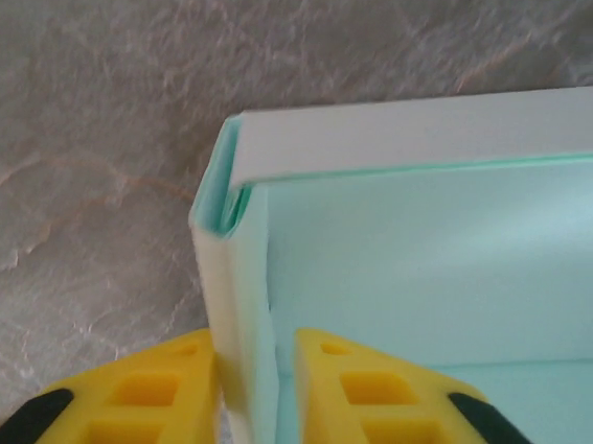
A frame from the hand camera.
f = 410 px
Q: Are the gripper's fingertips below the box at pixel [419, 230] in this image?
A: Yes.
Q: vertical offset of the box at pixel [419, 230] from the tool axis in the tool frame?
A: Up: 1.5 cm.
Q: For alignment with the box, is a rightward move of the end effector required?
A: Yes.
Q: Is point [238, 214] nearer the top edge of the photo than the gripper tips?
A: Yes.
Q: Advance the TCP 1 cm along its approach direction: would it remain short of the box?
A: Yes.
